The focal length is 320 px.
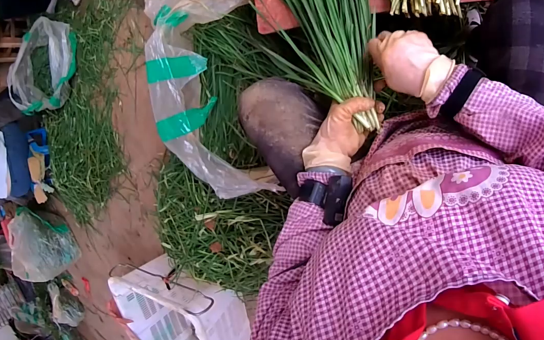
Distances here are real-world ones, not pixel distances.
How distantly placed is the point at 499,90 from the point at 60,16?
1979 mm

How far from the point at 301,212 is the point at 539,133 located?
0.34m

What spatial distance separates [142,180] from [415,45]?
1296 millimetres

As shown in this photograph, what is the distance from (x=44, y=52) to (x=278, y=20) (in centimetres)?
165.8

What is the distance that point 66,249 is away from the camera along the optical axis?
189.1 cm

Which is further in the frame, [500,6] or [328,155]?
[328,155]

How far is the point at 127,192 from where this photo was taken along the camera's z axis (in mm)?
1457

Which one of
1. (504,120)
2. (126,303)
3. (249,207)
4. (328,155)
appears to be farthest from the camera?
(126,303)

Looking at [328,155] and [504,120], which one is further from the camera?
[328,155]

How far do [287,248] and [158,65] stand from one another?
50.0cm

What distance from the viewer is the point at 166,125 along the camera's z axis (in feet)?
2.36

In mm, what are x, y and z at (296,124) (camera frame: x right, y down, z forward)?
(40, -73, 502)

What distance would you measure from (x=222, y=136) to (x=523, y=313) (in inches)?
33.81

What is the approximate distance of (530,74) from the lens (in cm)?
29.9

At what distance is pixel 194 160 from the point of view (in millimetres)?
728

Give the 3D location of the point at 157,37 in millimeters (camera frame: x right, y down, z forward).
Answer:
(-276, -291, 658)

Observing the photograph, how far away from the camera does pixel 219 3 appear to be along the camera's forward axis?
2.233ft

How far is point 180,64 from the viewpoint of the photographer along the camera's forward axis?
0.71 meters

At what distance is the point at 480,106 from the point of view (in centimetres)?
31.6

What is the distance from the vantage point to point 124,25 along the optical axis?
1195 millimetres

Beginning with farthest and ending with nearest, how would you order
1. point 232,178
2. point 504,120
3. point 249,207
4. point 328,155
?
1. point 249,207
2. point 232,178
3. point 328,155
4. point 504,120

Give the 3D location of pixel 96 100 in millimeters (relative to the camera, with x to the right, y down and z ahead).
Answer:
(-898, -300, 1398)
